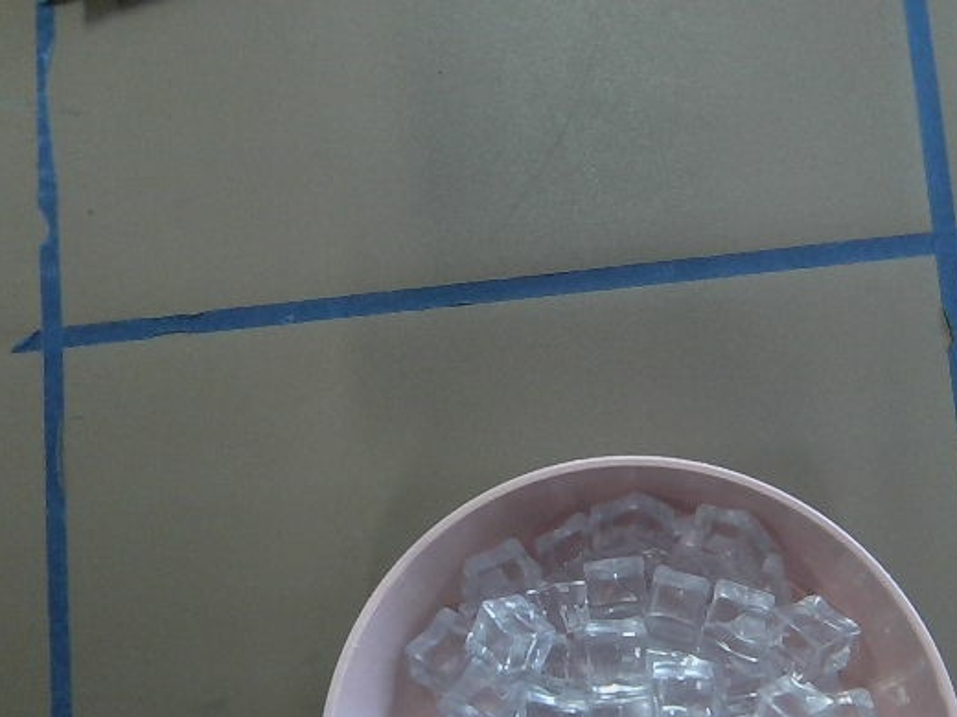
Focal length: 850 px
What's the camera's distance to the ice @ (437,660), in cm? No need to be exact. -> 32
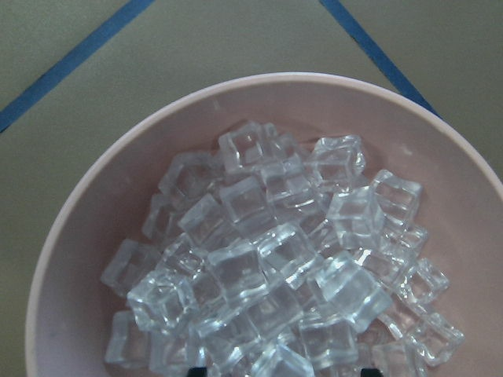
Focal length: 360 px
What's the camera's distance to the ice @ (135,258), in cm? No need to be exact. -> 19
